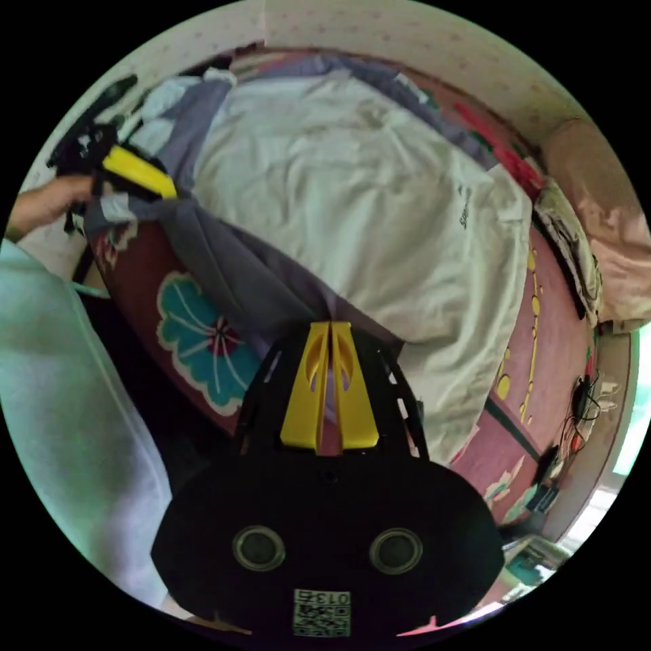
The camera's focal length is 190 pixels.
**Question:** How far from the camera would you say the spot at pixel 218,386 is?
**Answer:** Approximately 17.5 cm

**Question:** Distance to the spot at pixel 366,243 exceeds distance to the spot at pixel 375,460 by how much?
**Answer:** Approximately 11.9 cm

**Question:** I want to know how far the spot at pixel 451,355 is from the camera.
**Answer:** Approximately 16.6 cm

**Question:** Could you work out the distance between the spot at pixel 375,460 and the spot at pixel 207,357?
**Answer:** Approximately 18.8 cm

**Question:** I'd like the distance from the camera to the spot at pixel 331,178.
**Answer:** Approximately 16.3 cm

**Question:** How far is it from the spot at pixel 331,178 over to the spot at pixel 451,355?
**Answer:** Approximately 21.9 cm

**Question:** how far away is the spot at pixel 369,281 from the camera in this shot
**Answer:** Approximately 16.8 cm

